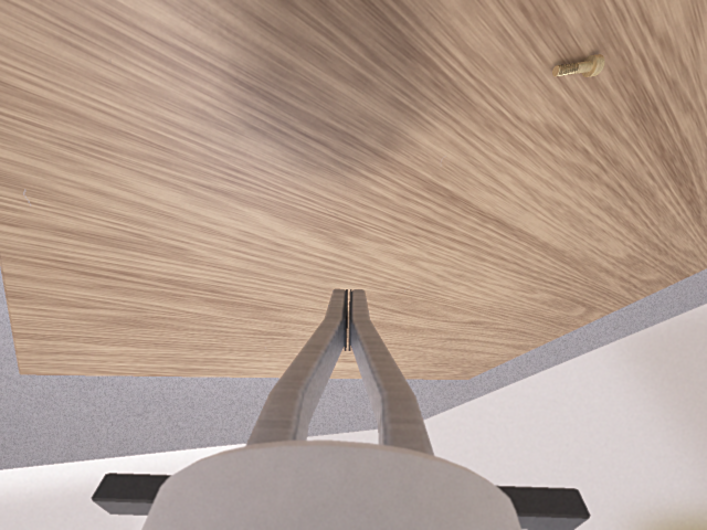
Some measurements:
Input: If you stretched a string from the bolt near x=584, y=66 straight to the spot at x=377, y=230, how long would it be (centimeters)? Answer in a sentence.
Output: The segment joining the bolt near x=584, y=66 and the spot at x=377, y=230 has a length of 14.5 centimeters.
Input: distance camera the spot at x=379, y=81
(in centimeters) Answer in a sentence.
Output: The spot at x=379, y=81 sits 14.8 centimeters from the camera.
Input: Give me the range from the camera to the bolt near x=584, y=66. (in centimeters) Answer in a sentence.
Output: From where the picture was taken, the bolt near x=584, y=66 is about 15.6 centimeters away.
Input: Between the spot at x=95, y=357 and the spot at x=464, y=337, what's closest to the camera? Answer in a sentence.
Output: Of the spot at x=95, y=357 and the spot at x=464, y=337, the camera is closer to the spot at x=95, y=357.
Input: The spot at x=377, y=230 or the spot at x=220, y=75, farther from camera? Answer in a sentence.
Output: Comparing the spot at x=377, y=230 with the spot at x=220, y=75, the object at greater depth is the spot at x=377, y=230.
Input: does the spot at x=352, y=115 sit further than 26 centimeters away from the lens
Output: No.
